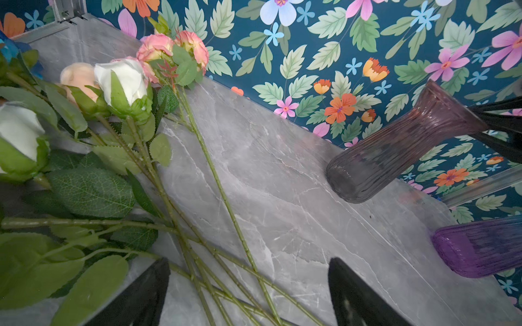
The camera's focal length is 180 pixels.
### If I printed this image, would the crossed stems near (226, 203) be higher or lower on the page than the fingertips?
In the image, the crossed stems near (226, 203) appears higher than the fingertips.

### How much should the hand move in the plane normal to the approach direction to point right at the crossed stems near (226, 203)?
Move the gripper 35 mm to the left and 65 mm down.

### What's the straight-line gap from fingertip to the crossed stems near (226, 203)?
It's 151 mm.

